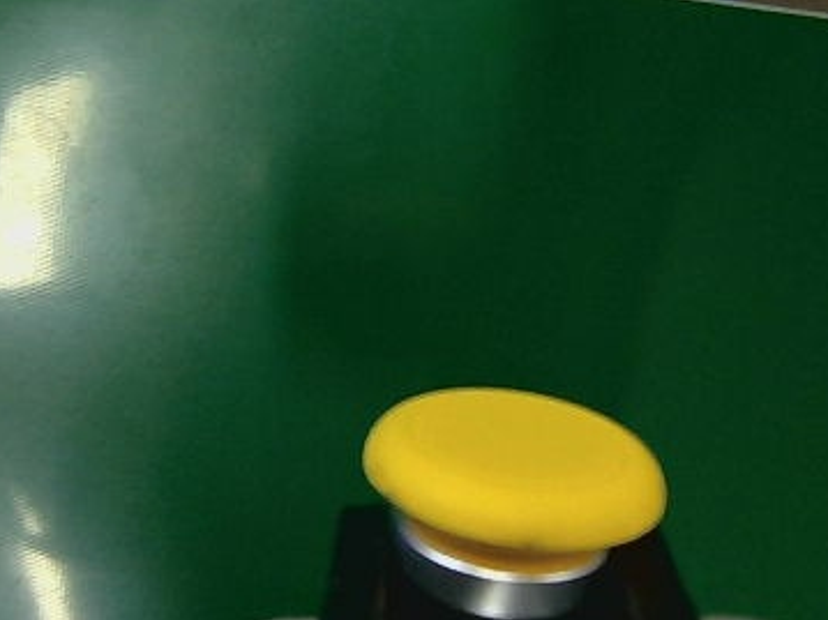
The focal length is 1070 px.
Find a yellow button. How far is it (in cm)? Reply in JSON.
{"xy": [520, 480], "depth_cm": 13.3}
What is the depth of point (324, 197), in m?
0.220
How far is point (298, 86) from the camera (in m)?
0.217
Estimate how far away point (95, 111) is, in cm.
21.3
